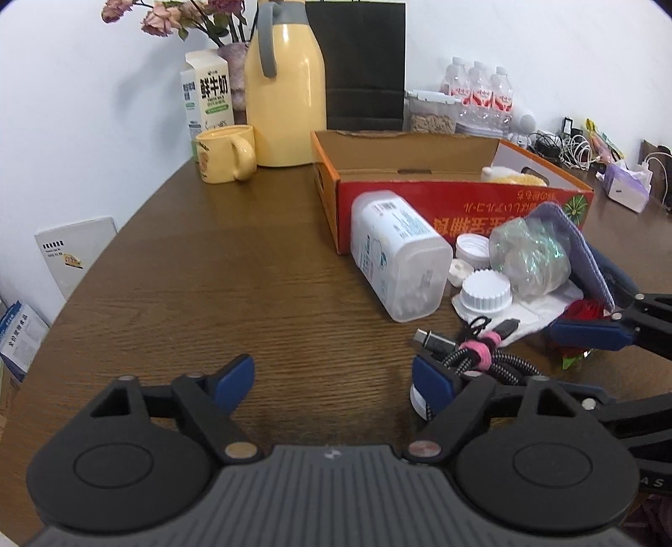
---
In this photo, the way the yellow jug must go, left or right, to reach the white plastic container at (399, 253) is right.
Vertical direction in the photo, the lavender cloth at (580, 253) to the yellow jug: up.
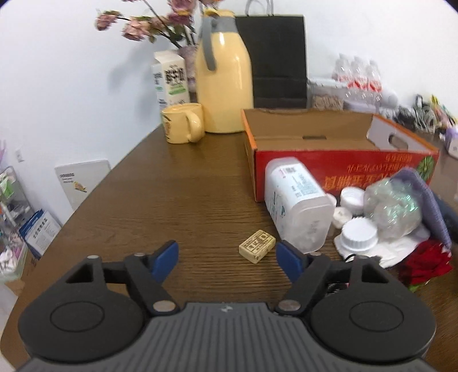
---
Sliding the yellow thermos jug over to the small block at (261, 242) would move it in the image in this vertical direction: down.
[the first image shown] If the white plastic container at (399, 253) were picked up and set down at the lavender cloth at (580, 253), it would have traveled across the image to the right.
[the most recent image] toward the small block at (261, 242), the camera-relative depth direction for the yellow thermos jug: closer
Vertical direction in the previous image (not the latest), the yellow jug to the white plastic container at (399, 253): down.
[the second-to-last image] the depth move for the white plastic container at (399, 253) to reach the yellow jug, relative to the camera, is farther
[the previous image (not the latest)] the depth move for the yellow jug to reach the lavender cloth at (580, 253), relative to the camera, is closer
